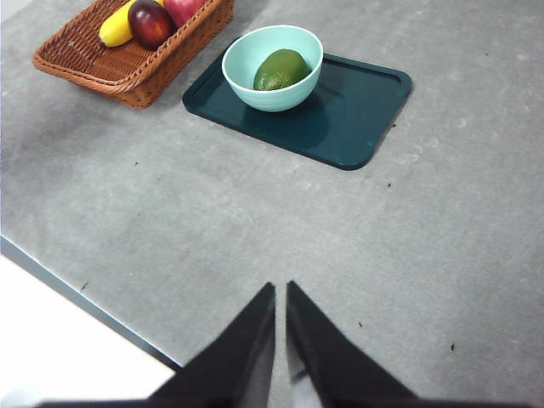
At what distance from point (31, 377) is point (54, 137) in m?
0.313

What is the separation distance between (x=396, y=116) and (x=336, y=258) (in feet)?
0.654

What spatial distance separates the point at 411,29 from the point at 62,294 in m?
0.547

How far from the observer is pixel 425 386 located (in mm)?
301

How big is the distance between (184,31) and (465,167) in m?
0.384

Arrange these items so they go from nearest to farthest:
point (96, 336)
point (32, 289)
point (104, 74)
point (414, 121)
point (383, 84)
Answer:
1. point (96, 336)
2. point (32, 289)
3. point (414, 121)
4. point (383, 84)
5. point (104, 74)

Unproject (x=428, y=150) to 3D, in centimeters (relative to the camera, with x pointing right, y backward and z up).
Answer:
(16.5, -42.4, 5.7)

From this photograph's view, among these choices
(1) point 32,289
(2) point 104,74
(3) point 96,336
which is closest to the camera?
(3) point 96,336

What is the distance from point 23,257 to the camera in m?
0.421

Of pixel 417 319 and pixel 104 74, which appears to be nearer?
pixel 417 319

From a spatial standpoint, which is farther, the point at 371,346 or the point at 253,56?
the point at 253,56

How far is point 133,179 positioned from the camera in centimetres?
46.1

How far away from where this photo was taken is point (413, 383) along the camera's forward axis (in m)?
0.303

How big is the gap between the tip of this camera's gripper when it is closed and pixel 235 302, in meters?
0.249

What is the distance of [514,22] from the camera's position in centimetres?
51.8

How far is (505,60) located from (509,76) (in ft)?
0.098

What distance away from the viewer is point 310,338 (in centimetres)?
8.6

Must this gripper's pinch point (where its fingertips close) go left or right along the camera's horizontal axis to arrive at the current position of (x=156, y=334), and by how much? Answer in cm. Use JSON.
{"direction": "left", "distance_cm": 11.3}

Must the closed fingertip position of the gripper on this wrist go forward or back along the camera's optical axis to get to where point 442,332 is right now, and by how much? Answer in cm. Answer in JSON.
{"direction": "forward", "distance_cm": 19.8}

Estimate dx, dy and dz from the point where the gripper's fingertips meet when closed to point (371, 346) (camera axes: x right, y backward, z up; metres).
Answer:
(0.076, -0.199, -0.091)

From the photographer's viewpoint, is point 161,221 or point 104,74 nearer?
point 161,221

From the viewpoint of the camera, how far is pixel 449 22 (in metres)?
0.536

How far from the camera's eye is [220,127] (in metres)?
0.489

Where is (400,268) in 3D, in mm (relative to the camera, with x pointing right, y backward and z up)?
(113, -356, -61)

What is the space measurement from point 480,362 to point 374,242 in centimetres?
13.0

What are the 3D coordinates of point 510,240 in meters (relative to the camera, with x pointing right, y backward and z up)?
(0.213, -0.355, -0.035)

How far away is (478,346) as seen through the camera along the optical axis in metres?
0.311
